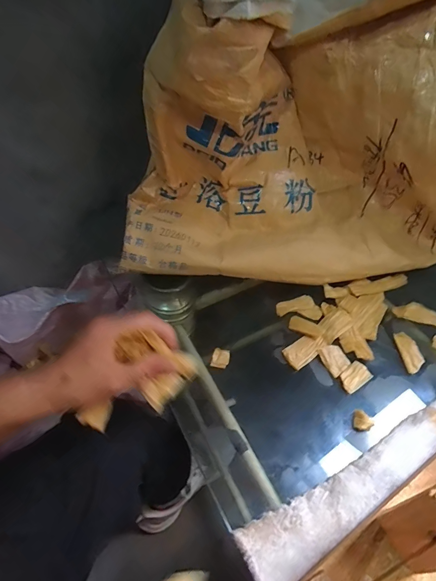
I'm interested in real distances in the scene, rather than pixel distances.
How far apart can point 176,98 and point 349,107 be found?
217 mm

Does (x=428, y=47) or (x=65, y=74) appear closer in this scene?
(x=428, y=47)

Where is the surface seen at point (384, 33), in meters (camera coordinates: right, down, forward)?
(0.186, -0.288, 0.379)

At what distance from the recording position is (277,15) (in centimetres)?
30.8

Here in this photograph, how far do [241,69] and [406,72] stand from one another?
0.186 m

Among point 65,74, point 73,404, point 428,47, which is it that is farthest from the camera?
point 65,74

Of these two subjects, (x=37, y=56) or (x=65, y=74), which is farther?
(x=65, y=74)

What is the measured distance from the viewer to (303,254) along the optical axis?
1.492ft

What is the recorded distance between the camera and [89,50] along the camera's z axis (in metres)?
0.448

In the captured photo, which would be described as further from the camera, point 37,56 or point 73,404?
point 37,56

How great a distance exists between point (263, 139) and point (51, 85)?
277 millimetres

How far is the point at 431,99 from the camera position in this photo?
1.180 ft

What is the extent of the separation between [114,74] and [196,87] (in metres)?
0.248

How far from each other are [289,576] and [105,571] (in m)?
0.505

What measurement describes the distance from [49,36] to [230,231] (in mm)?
304

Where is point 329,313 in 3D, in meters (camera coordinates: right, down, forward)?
(0.145, 0.031, 0.443)

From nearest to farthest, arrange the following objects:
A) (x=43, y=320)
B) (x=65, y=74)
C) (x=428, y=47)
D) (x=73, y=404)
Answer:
(x=73, y=404) → (x=428, y=47) → (x=65, y=74) → (x=43, y=320)

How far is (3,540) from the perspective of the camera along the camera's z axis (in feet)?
0.962

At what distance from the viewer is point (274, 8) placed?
30.4 cm

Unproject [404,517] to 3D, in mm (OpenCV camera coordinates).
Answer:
(140, 170, 254)

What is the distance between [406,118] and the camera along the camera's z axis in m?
0.380

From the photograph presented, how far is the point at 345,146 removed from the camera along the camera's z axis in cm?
46.4

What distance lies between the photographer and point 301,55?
0.425m
